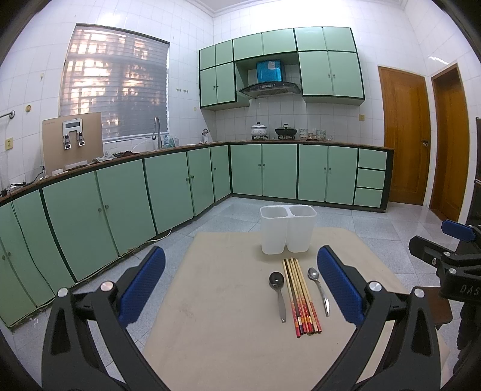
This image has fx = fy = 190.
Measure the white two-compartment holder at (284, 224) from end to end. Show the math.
Real size ≈ 14.4 cm
Edges: (260, 230), (313, 228)
Apparent size = √((313 - 260)² + (230 - 228)²) = 53 px
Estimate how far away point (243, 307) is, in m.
0.329
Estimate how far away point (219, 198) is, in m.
2.408
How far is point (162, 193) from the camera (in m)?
1.538
